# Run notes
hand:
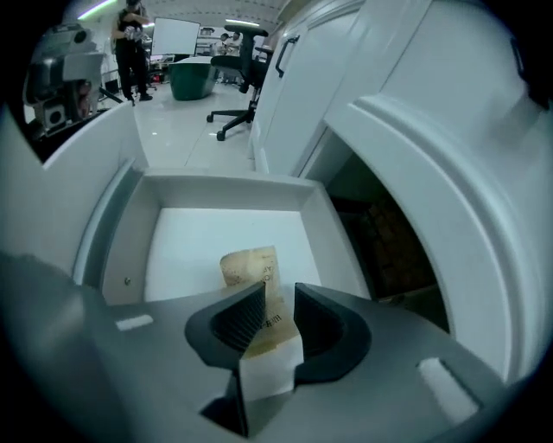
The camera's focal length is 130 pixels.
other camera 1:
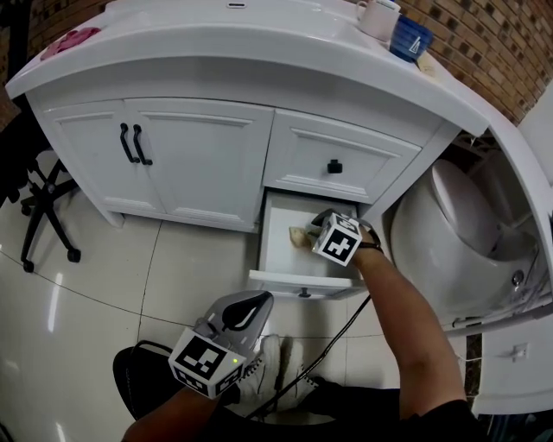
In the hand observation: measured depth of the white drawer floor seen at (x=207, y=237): 149 mm.
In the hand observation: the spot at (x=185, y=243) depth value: 137 mm.
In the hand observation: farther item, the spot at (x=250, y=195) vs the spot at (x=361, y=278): The spot at (x=250, y=195).
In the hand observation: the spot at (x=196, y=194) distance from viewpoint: 143 mm.
